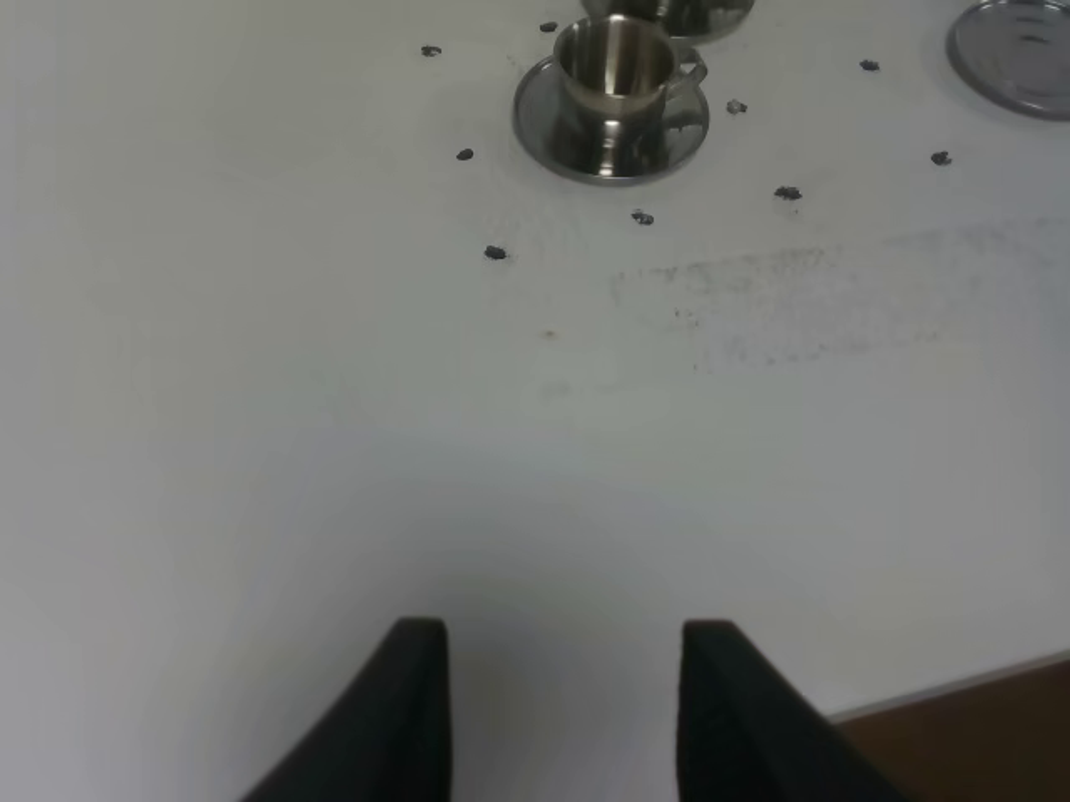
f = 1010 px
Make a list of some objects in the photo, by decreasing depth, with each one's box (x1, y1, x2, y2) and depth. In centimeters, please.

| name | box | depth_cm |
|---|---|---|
| metal saucer | [948, 0, 1070, 120] | 51.7 |
| metal cup | [553, 15, 707, 125] | 47.5 |
| metal saucer | [513, 58, 711, 185] | 46.6 |

